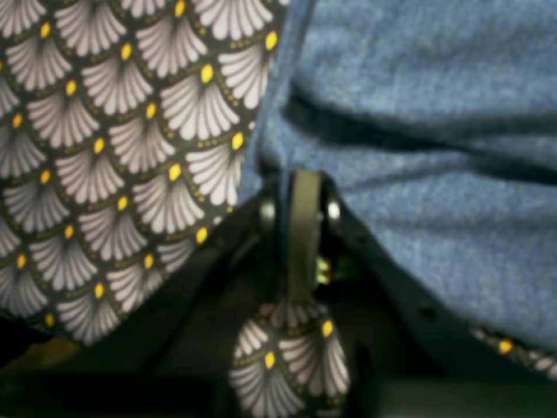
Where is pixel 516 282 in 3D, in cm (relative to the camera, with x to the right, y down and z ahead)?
(8.2, 2.5, 10.5)

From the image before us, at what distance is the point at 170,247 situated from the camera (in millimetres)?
130

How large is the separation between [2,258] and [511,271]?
0.211 m

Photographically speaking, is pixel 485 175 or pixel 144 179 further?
pixel 144 179

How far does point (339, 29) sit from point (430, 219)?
0.247ft

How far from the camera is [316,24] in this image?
0.115 m

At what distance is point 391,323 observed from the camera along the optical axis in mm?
64

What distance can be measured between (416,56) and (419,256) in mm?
70

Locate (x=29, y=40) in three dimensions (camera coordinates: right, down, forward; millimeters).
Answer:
(-108, -73, 139)

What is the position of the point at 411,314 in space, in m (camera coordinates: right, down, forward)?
(0.026, 0.021, 0.061)

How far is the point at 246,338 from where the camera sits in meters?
0.125

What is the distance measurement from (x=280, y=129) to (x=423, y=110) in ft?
0.165

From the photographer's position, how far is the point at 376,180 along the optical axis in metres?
0.109

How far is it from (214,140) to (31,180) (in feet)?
0.285

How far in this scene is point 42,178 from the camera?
14.1cm

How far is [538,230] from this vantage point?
10.3 centimetres

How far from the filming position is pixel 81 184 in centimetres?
13.7

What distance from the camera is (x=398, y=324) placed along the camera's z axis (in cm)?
6.1

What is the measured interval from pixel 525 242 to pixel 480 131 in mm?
41
